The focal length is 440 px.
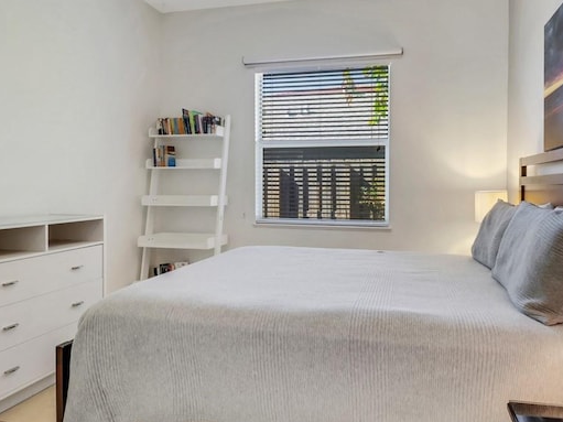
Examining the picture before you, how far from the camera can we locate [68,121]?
2994 millimetres

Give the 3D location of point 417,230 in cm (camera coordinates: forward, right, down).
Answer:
(350, 108, 16)

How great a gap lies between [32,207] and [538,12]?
3231 millimetres

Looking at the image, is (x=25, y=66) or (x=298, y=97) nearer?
(x=25, y=66)

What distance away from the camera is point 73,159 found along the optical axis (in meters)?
3.04

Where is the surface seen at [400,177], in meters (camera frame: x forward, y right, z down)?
(3.53, 0.95, -0.26)

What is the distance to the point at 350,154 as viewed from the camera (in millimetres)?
3696

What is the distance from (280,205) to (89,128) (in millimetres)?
1613

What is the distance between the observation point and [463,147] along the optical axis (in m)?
3.40

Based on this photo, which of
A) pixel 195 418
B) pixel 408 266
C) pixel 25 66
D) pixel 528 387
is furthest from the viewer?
pixel 25 66

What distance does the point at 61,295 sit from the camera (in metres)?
2.35

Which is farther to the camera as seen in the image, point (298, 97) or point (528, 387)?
point (298, 97)

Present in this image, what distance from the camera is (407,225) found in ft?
11.6

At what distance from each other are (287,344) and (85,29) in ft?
9.31

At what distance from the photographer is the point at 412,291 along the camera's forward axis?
5.44 ft

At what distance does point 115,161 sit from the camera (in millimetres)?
3481

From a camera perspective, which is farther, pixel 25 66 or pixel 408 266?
pixel 25 66

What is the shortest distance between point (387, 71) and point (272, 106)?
100 cm

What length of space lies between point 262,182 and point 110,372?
103 inches

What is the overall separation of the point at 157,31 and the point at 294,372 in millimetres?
3592

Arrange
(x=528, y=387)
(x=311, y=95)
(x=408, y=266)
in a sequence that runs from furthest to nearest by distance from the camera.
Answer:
(x=311, y=95) → (x=408, y=266) → (x=528, y=387)

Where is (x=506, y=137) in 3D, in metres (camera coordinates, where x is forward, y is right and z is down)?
(3.32, 1.70, -0.56)

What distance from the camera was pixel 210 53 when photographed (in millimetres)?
3931
